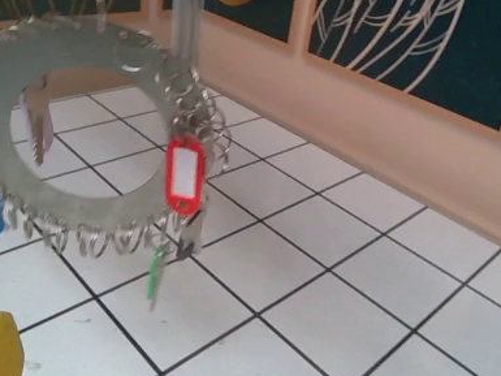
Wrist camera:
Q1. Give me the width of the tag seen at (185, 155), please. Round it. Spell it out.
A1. two centimetres

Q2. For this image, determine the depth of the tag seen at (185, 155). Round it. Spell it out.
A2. twenty-eight centimetres

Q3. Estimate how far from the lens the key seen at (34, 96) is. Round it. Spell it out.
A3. twenty-nine centimetres

